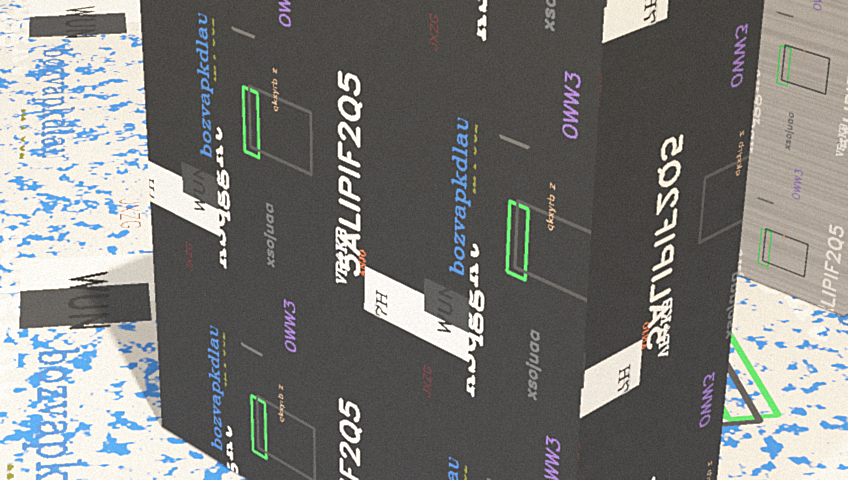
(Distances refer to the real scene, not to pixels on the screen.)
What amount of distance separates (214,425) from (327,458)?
53 millimetres

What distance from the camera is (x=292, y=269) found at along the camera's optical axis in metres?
0.562

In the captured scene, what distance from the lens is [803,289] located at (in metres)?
0.720

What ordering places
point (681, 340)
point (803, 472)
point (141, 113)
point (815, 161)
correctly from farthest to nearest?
point (141, 113) > point (815, 161) > point (803, 472) > point (681, 340)

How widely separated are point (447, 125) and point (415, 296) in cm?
5.4

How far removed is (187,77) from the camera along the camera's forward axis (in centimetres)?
56.9

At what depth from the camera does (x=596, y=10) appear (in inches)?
17.70

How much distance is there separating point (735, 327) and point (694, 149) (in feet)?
0.727

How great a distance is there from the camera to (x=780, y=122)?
703 millimetres

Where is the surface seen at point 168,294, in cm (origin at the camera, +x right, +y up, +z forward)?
(-7.8, -1.7, 61.2)

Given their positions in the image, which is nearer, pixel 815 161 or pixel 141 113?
pixel 815 161

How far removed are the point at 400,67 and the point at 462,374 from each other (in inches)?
3.27

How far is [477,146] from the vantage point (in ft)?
1.614

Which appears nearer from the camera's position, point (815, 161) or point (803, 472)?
point (803, 472)

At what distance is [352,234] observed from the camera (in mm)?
538

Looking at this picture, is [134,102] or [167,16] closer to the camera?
[167,16]

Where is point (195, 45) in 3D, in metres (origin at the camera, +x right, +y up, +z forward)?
(-0.064, 0.055, 0.561)

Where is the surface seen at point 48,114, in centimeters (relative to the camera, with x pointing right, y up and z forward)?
(-16.2, 5.4, 86.1)

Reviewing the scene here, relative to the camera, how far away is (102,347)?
68.5cm

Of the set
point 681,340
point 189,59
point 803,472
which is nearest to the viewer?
point 681,340

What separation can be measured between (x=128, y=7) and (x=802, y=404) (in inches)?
17.78

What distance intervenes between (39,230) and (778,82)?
28.3 centimetres

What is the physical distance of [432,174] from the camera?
50.7 centimetres
